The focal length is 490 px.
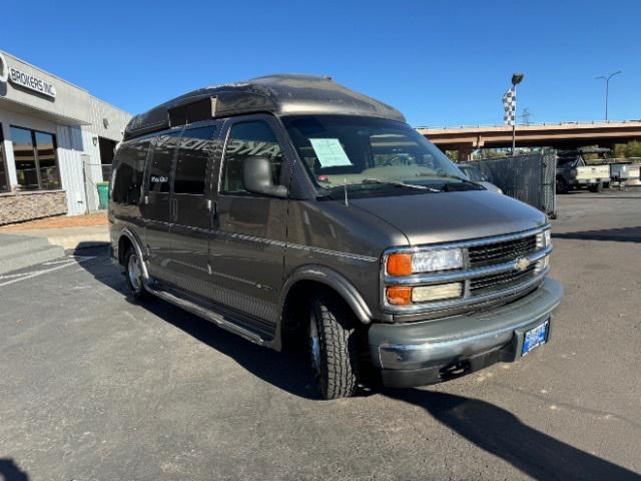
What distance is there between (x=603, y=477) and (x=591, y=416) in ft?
2.16

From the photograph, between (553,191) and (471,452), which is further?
(553,191)

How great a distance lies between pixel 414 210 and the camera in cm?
311

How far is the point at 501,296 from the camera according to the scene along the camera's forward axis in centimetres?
319

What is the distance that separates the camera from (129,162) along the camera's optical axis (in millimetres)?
6312

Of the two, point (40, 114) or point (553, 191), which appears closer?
point (553, 191)

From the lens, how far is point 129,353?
182 inches

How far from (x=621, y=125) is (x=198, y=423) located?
7763 cm

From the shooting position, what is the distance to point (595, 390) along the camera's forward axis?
3.50 m

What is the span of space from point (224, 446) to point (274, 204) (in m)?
1.67

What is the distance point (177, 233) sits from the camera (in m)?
4.92

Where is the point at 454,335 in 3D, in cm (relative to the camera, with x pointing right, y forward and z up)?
(79, 288, -56)

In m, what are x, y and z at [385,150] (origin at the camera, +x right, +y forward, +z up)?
(0.54, 4.09, 0.75)

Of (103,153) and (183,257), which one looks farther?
(103,153)

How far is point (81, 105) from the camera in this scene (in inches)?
738

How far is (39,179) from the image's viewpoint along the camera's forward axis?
1659 centimetres

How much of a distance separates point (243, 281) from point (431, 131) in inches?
2601

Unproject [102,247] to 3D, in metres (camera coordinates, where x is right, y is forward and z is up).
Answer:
(-5.24, 11.72, -0.16)

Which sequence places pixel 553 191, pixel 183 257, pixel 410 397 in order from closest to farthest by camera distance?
pixel 410 397 < pixel 183 257 < pixel 553 191

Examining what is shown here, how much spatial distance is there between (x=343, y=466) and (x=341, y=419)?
51cm

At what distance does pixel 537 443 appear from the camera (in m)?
2.90

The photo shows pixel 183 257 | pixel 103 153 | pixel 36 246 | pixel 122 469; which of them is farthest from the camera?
pixel 103 153

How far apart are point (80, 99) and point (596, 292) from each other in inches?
743
